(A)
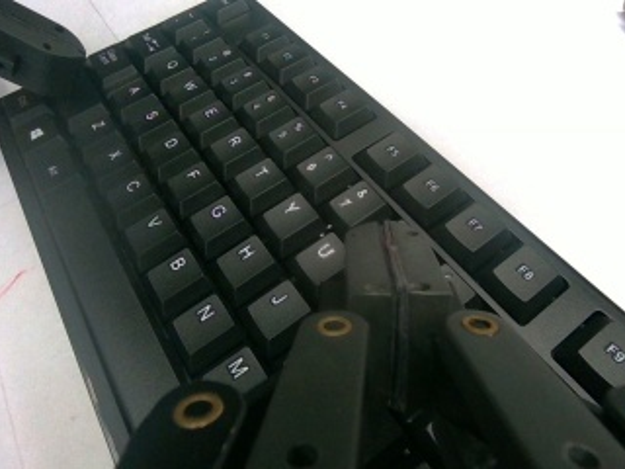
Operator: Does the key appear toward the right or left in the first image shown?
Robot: left
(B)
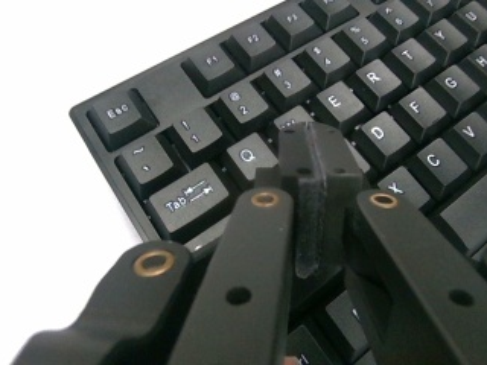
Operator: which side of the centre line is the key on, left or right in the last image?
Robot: left
